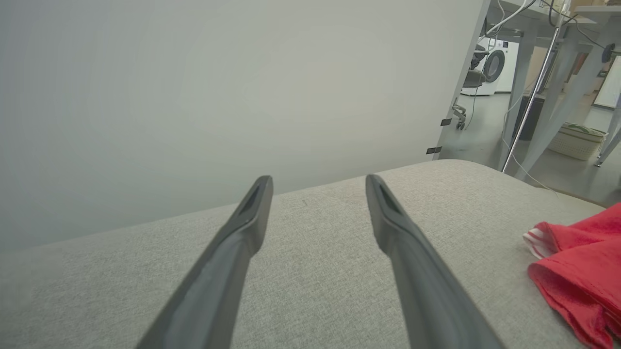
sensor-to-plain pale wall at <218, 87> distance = 17.3 inches
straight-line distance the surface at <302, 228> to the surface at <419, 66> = 20.5 inches
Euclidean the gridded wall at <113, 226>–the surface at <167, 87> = not in frame
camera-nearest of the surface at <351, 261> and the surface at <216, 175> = the surface at <351, 261>
